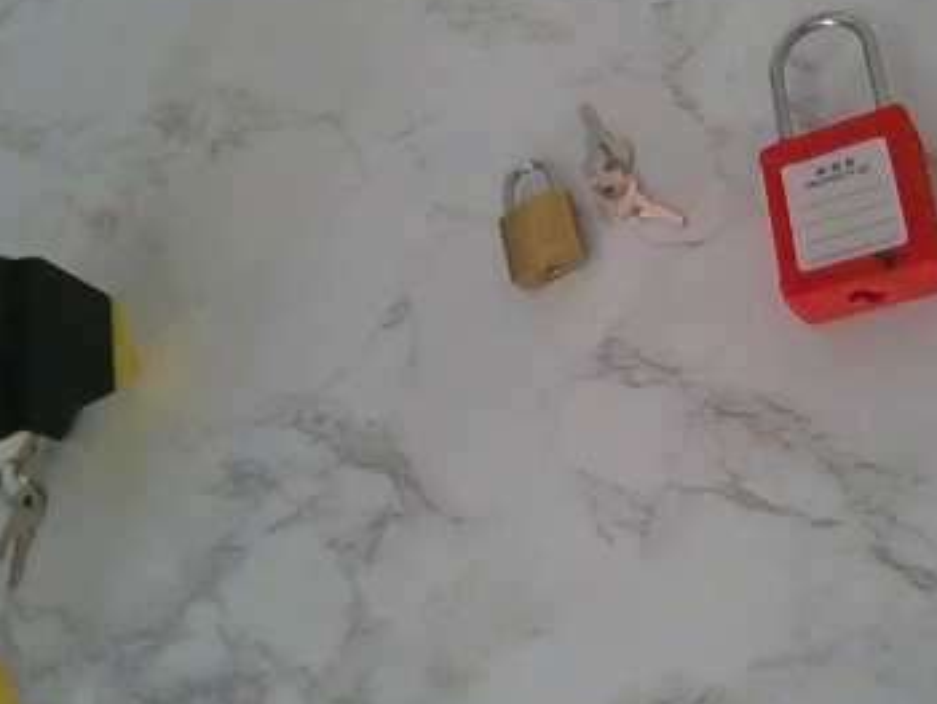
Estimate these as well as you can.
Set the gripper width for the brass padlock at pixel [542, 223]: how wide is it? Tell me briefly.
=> 1.0 inches or so.
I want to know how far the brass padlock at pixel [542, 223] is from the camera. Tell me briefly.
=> Maybe 12.7 inches.
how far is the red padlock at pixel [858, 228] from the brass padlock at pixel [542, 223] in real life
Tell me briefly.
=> Best guess: 4.0 inches.
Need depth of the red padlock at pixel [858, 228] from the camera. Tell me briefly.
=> Roughly 10.1 inches from the viewpoint.
